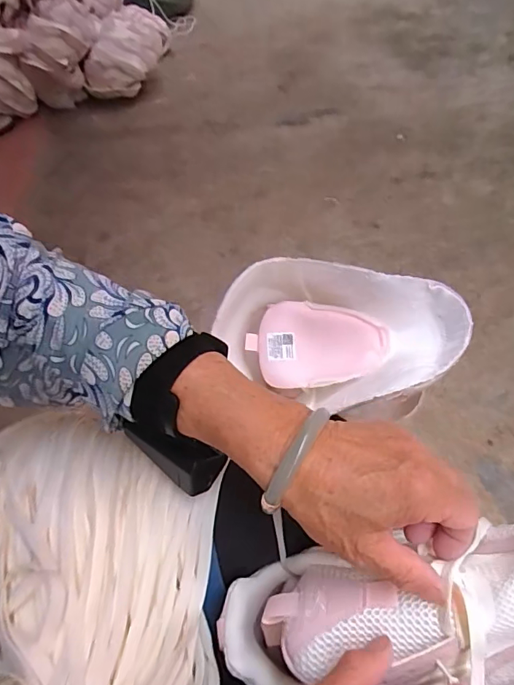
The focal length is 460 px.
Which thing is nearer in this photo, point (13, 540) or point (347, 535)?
point (347, 535)

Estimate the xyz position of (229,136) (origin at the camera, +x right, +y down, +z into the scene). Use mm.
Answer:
(-65, -623, 1467)

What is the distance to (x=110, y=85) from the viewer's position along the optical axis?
1.677m

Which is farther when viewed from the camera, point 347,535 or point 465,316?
point 465,316

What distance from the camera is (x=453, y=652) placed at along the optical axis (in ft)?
0.756

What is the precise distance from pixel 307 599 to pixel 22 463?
21.6 cm

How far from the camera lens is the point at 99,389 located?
27.6cm

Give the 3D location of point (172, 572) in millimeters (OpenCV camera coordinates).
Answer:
(-52, 151, 306)

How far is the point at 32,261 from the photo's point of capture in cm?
28.5

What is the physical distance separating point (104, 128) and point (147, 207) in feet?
1.550

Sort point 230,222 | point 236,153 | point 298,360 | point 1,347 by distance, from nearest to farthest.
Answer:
point 1,347, point 298,360, point 230,222, point 236,153

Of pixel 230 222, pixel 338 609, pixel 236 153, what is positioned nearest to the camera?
pixel 338 609

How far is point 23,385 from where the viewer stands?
0.336 m

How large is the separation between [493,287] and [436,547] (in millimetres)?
789

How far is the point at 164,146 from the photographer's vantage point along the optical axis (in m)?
1.587

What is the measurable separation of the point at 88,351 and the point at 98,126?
63.98 inches

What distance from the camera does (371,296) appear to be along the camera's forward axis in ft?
1.305

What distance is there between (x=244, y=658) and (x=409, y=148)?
1.339 metres

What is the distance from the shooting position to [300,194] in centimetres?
124.7

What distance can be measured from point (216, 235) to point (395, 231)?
0.456m

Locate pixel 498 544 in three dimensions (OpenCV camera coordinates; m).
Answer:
(0.157, 0.132, 0.270)

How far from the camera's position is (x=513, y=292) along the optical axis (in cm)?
88.6

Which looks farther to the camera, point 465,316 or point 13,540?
point 465,316
